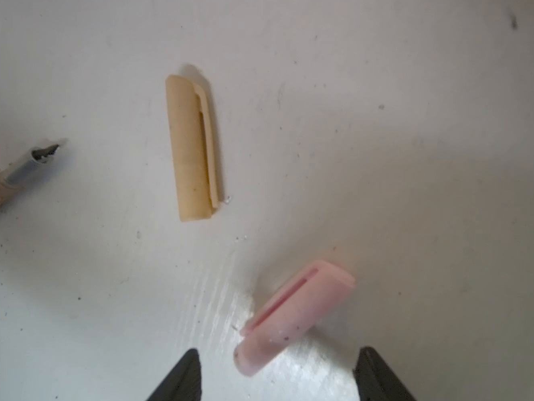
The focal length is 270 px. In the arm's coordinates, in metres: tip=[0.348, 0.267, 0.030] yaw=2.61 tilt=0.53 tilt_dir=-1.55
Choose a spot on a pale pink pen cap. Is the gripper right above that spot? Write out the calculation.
Pale pink pen cap: at (322, 285)
Spot straight below the gripper: (285, 347)
Gap right in the image ≈ 0.014 m
Gap up in the image ≈ 0.023 m
Image right, in the arm's axes = (cos(yaw), sin(yaw)) = (cos(2.61), sin(2.61)) = (-0.862, 0.507)
Image up, in the arm's axes = (-sin(yaw), cos(yaw)) = (-0.507, -0.862)
Move = gap right × image right + gap up × image up = 0.014 × (-0.862, 0.507) + 0.023 × (-0.507, -0.862) = (-0.024, -0.013) m
New position = tip + move = (0.348, 0.267) + (-0.024, -0.013) = (0.324, 0.254) m
Distance to move = √((-0.024)² + (-0.013)²) = 0.027 m
Lined up (within 0.02 m)? 0.027 ≥ 0.02, so no
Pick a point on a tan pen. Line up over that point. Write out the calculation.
Tan pen: at (20, 173)
Spot straight below the gripper: (285, 347)
Gap right in the image ≈ -0.150 m
Gap up in the image ≈ 0.067 m
Image right, in the arm's axes = (cos(yaw), sin(yaw)) = (cos(2.61), sin(2.61)) = (-0.862, 0.507)
Image up, in the arm's axes = (-sin(yaw), cos(yaw)) = (-0.507, -0.862)
Move = gap right × image right + gap up × image up = -0.150 × (-0.862, 0.507) + 0.067 × (-0.507, -0.862) = (0.095, -0.134) m
New position = tip + move = (0.348, 0.267) + (0.095, -0.134) = (0.443, 0.133) m
Distance to move = √(0.095² + (-0.134)²) = 0.164 m
Lined up already (within 0.02 m)? 0.164 ≥ 0.02, so no
